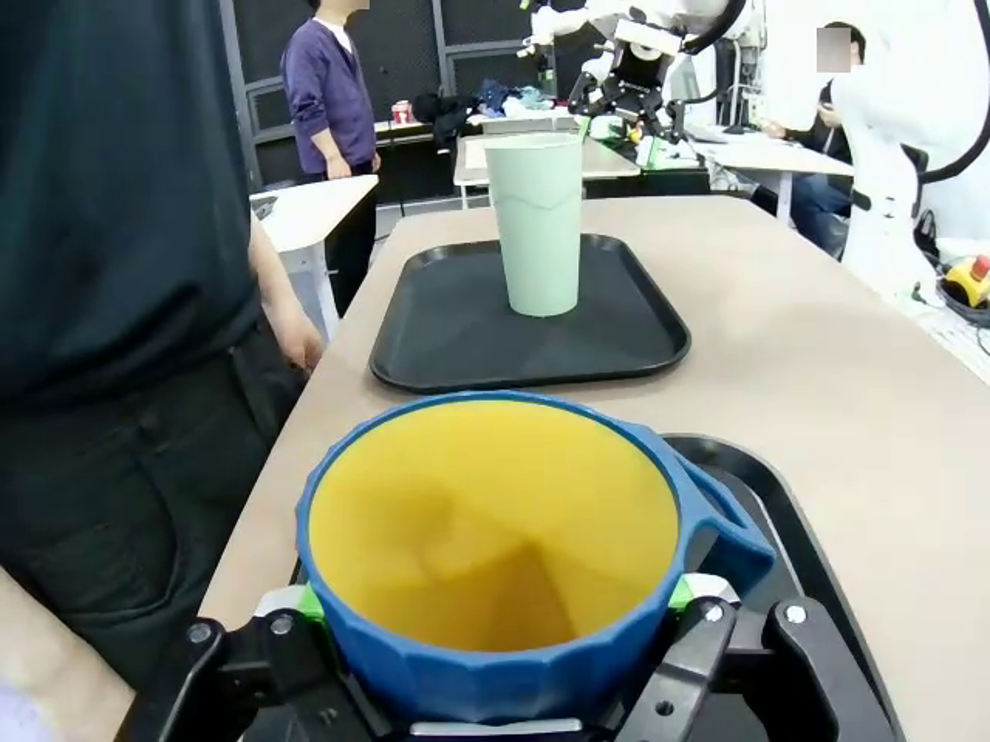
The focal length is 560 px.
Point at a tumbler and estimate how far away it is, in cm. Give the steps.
Location: (539, 224)
Endpoints: (496, 226), (580, 223)
Size in pixels = sqrt((580 - 496)^2 + (226 - 223)^2) = 84 px
True size ≈ 7.5 cm
Distance from the camera = focal length * true size / size in pixels = 560 * 7.5 / 84 = 50.0 cm
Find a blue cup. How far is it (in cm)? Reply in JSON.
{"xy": [495, 541], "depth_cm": 14.8}
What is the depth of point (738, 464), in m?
0.312
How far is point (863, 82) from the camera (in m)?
0.632
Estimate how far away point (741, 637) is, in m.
0.090
